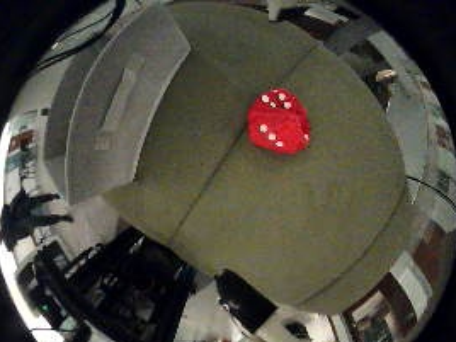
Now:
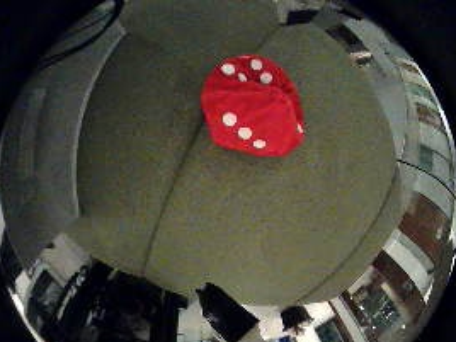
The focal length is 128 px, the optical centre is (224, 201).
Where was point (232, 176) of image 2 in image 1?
[259, 167]
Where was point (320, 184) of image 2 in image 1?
[327, 184]
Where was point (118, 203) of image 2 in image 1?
[168, 177]
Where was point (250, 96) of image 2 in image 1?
[277, 115]
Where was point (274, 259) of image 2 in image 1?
[285, 247]
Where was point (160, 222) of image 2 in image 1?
[200, 196]
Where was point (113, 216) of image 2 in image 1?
[160, 188]
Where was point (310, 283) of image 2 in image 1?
[315, 285]
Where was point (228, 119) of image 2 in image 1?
[263, 128]
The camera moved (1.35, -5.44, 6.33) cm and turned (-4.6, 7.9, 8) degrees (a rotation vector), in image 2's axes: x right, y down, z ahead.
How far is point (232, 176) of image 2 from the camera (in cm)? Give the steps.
Same point in image 1: (259, 167)
Lens distortion: small
With the camera's turn undone = (259, 167) rotated by (4.6, -7.9, -8) degrees = (236, 153)
Parallax in y = 153 - 176 = -23 px
Pixels from centre = 153 - 201 = -48 px
Depth = (focal length * move down - pixels from centre * move ahead) / parallax = (128 * (-5.44) - (-48) * 6.33) / (-23) = (-696.32 - (-303.84)) / (-23) = -392.48 / (-23) = 17.1 cm
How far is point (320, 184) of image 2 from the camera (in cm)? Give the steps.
Same point in image 1: (327, 184)
Lens distortion: too large to triangulate
Depth ≈ 18.6 cm
